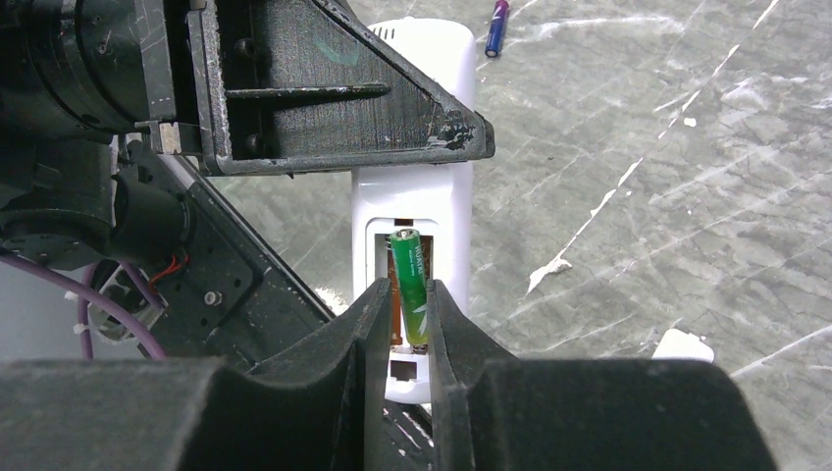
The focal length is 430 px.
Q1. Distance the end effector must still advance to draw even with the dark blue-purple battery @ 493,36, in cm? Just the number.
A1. 23.5

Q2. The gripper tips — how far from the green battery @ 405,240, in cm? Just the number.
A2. 1.9

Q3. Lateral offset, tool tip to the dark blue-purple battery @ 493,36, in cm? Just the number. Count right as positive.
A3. 5.7

